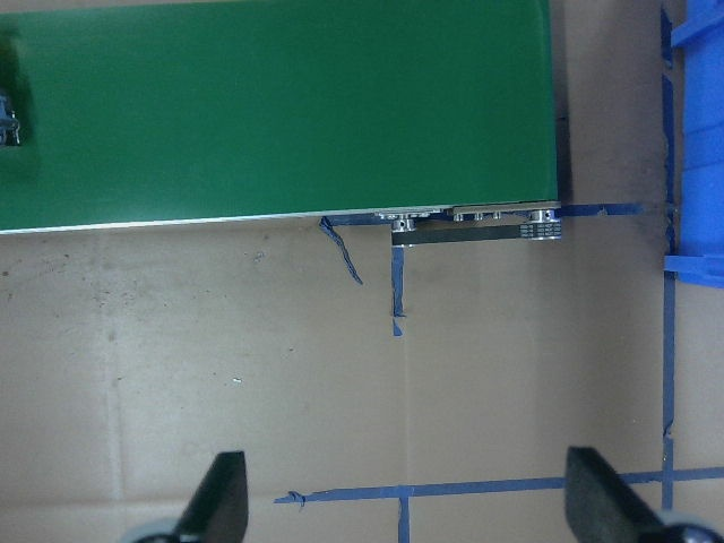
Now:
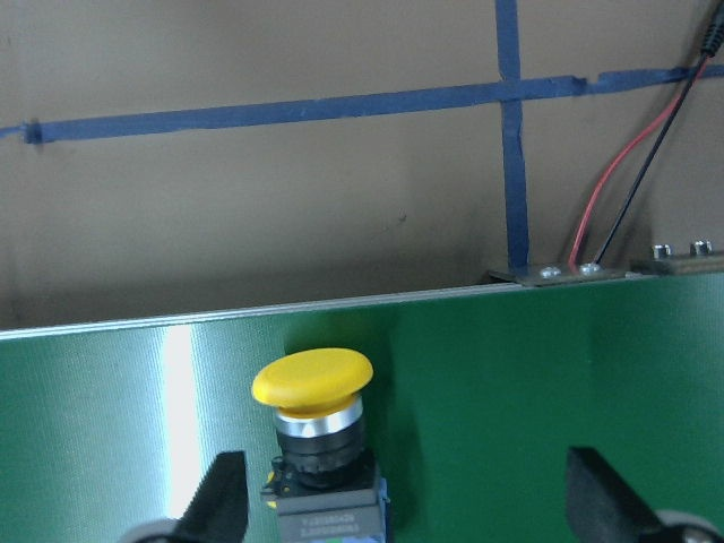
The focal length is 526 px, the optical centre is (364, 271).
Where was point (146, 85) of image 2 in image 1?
out of view
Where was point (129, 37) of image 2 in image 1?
out of view
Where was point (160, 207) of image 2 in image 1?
out of view
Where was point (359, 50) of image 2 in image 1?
out of view
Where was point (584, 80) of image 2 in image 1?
out of view
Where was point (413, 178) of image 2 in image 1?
out of view
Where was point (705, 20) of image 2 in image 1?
out of view
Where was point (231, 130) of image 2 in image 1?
out of view
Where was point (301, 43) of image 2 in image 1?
out of view
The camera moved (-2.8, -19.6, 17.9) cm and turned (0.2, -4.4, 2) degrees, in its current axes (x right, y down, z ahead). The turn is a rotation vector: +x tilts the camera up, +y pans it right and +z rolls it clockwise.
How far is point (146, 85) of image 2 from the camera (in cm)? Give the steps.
Same point in image 1: out of view, so can't triangulate
Depth ≈ 26.0 cm
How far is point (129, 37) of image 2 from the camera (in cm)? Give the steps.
Same point in image 1: out of view, so can't triangulate
Depth ≈ 25.9 cm
